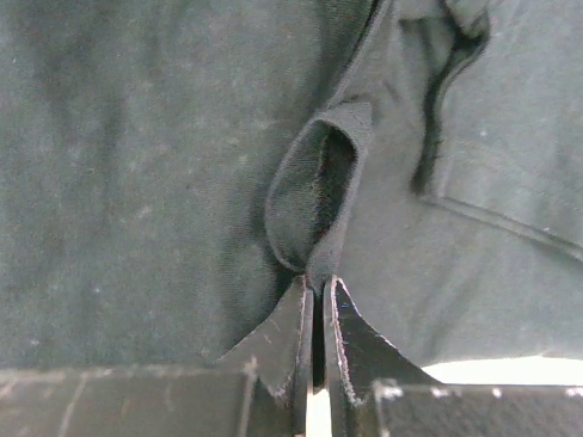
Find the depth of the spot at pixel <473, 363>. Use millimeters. About 187 mm.
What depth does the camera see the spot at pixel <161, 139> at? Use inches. Depth: 5.8 in.
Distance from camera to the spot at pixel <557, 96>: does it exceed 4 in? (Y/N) Y.
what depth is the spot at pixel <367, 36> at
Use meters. Approximately 0.141 m.
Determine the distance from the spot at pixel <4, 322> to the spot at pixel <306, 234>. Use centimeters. roughly 9.8 cm
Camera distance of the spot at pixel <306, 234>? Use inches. Maybe 6.2 in.
